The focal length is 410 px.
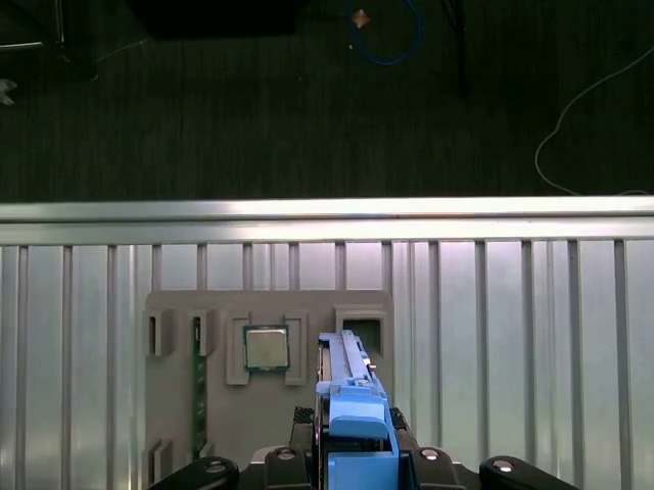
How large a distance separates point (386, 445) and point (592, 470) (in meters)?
0.32

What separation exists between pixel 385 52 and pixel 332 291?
104.6 centimetres

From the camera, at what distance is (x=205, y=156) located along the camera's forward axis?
1.18m

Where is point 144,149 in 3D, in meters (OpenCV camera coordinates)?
(-0.536, -0.294, 1.180)

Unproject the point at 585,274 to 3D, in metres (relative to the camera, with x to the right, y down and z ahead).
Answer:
(0.220, 0.021, 0.342)

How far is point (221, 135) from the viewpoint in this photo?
1.18 metres

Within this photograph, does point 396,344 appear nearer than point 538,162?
Yes

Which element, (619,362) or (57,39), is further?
(57,39)

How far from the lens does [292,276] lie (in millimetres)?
344

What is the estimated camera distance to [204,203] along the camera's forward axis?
34.6 cm

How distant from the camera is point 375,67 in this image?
1170 mm

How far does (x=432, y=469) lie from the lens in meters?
0.10

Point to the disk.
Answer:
(354, 403)

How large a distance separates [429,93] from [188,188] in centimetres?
75.2

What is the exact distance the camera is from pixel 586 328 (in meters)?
0.34

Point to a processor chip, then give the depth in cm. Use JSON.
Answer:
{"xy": [265, 348], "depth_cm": 32.2}

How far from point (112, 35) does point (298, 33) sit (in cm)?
55.4

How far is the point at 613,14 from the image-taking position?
1170mm

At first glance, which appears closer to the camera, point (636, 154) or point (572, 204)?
point (572, 204)
